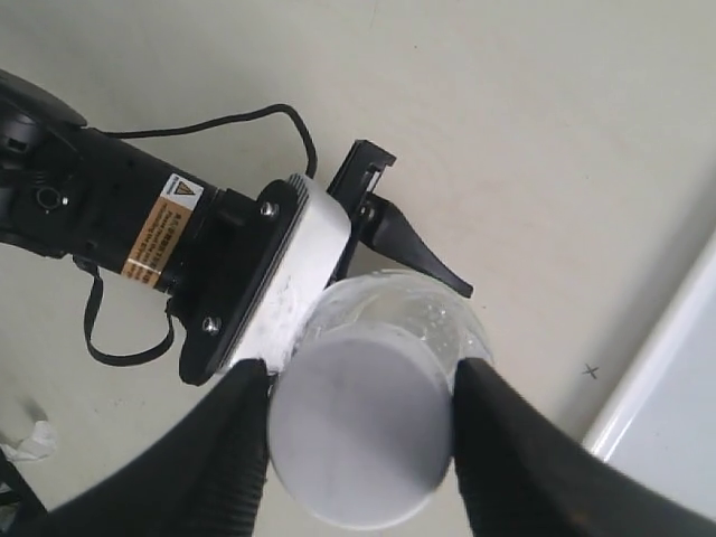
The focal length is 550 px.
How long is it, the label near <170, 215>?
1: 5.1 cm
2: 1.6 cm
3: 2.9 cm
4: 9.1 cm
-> 1
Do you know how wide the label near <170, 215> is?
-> 1.6 cm
